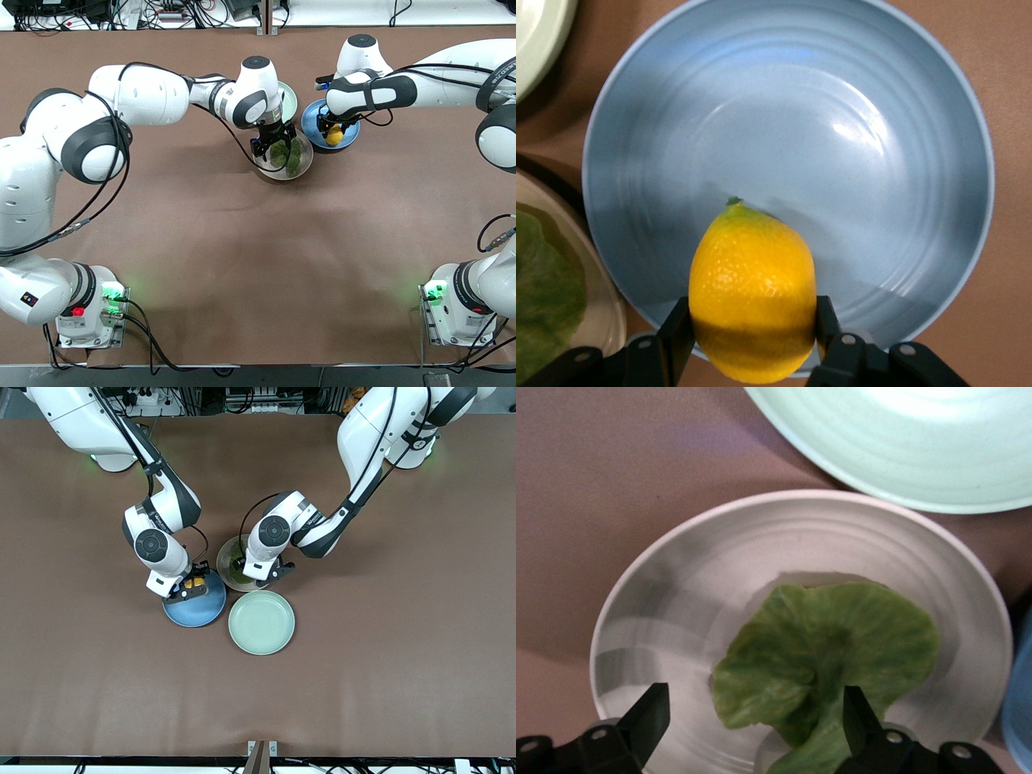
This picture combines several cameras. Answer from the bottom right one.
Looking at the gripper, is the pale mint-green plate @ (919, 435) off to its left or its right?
Right
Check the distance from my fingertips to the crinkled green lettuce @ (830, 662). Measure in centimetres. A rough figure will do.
4 centimetres
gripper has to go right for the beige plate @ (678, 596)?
No
